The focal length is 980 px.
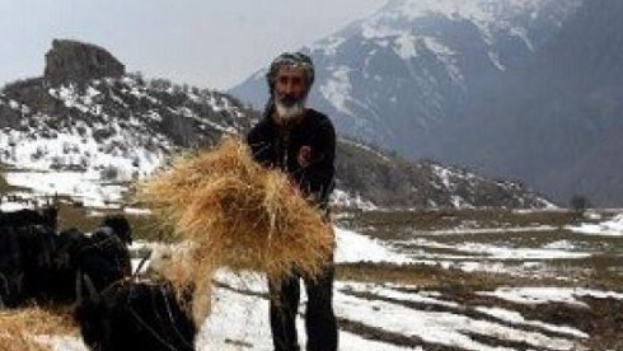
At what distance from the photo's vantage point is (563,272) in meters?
40.9

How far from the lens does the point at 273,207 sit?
755 cm

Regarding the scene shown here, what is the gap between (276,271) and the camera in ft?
25.3

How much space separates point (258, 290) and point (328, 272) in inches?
80.1

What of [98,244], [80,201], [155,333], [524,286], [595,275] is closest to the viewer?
[155,333]

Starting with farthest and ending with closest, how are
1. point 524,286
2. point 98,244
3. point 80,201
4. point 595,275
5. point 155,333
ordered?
1. point 80,201
2. point 595,275
3. point 524,286
4. point 98,244
5. point 155,333

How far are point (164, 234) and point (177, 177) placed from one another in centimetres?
56

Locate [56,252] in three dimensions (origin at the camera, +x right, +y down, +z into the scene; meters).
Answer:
(-2.43, 0.73, 9.24)

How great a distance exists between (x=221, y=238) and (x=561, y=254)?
165 ft

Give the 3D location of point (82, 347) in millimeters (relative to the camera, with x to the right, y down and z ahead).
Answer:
(-1900, 1427, 8009)

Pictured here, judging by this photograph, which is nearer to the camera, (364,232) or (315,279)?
(315,279)

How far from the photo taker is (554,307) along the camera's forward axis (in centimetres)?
1832

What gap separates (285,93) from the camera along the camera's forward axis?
8193 millimetres

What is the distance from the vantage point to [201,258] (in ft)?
25.3

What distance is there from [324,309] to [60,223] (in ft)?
115

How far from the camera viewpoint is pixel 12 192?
5903 cm

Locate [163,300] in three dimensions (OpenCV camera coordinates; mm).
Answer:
(-1169, 989, 7680)

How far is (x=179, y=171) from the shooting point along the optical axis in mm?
8006

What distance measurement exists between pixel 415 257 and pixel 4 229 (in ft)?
111

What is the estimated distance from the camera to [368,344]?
475 inches

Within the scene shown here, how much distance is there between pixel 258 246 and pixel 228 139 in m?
1.00

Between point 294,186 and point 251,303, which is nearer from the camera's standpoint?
point 294,186

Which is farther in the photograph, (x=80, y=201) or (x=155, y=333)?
(x=80, y=201)
